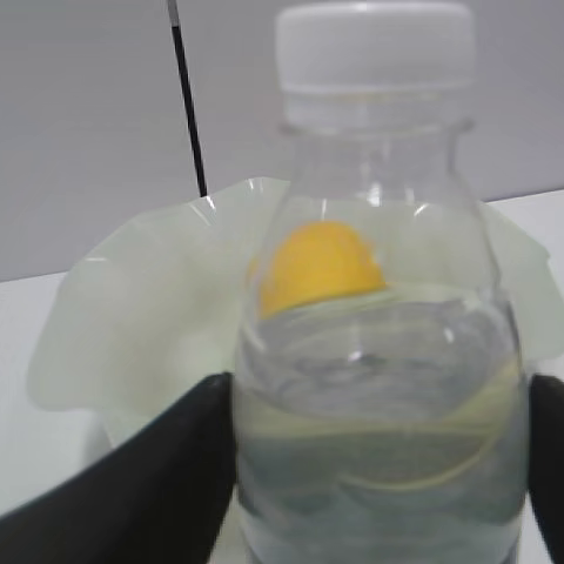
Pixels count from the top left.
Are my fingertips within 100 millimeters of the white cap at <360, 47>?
nope
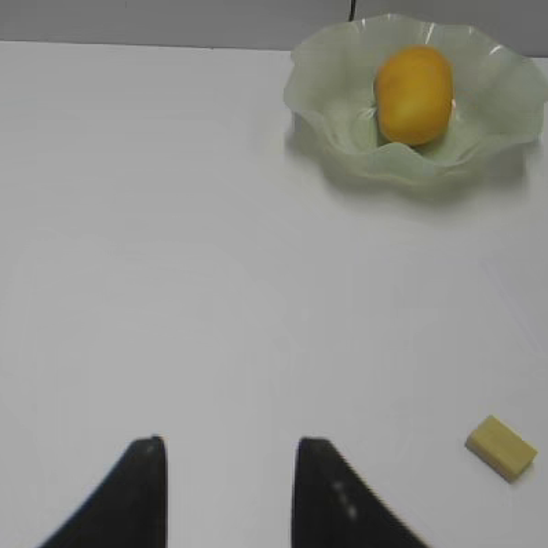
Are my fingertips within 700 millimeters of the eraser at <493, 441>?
yep
